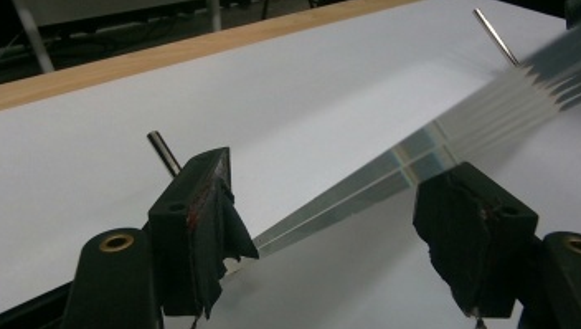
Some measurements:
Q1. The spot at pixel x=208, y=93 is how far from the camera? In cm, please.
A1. Somewhere near 28.4 cm.

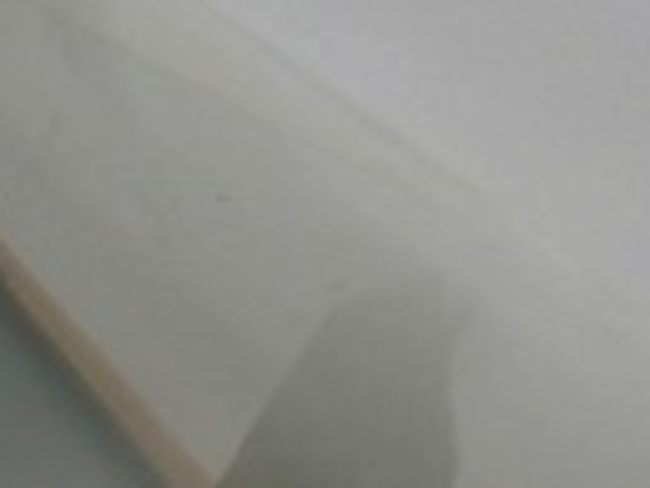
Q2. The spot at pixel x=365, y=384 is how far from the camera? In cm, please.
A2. Somewhere near 19.1 cm.

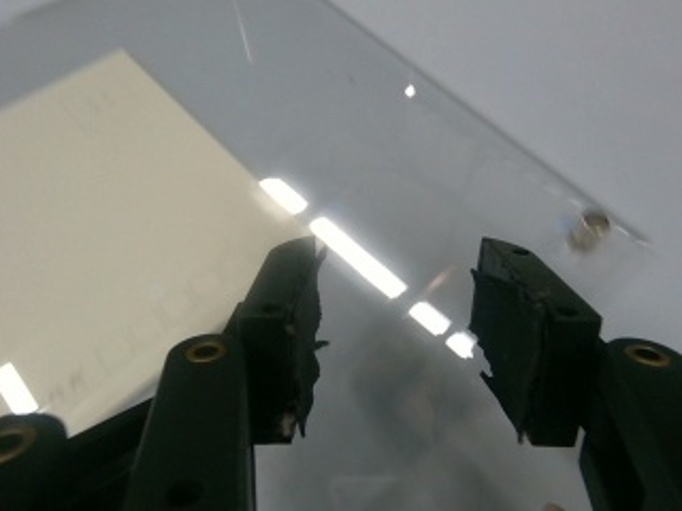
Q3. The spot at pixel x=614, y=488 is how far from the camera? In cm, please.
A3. Somewhere near 6.2 cm.

